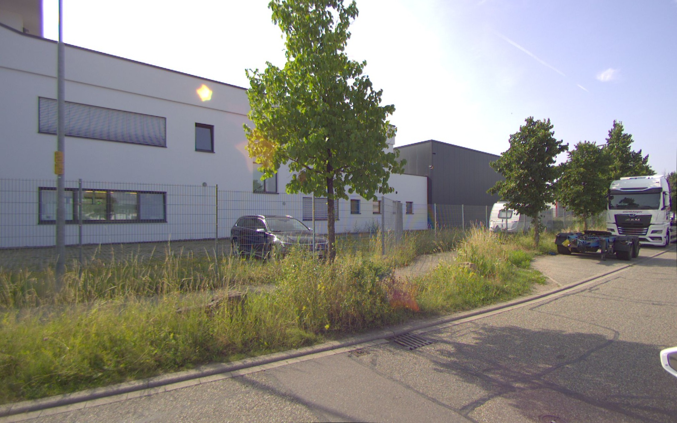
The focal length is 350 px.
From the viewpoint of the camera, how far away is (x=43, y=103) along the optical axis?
1554 cm

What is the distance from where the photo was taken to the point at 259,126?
16.2 ft

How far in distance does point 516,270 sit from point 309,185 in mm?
6807

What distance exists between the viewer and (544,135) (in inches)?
599

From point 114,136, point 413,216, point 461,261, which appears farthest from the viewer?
point 413,216

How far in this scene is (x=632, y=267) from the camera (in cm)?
1098

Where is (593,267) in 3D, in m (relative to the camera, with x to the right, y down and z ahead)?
(7.90, 1.61, 10.88)

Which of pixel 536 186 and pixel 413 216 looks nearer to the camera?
pixel 536 186

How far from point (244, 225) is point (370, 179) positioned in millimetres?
4159

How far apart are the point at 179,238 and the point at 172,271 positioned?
11.4 metres

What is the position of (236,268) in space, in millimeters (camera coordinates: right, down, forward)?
(-2677, 1340, 8850)

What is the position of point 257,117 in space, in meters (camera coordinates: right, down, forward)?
(-1.17, -1.30, 4.89)

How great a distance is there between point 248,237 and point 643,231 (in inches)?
826

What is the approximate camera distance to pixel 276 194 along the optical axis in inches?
909

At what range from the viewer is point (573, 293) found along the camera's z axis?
7.23 meters

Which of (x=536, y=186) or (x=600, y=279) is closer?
(x=600, y=279)

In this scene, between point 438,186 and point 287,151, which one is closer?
point 287,151

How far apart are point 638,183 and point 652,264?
1001 cm

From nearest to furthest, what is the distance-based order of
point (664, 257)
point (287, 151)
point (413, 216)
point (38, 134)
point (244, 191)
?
point (287, 151) < point (664, 257) < point (38, 134) < point (244, 191) < point (413, 216)

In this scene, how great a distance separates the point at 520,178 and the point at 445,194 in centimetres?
2014

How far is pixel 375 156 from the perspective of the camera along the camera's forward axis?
569 cm

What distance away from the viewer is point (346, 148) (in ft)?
16.2

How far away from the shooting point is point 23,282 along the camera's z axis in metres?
6.50
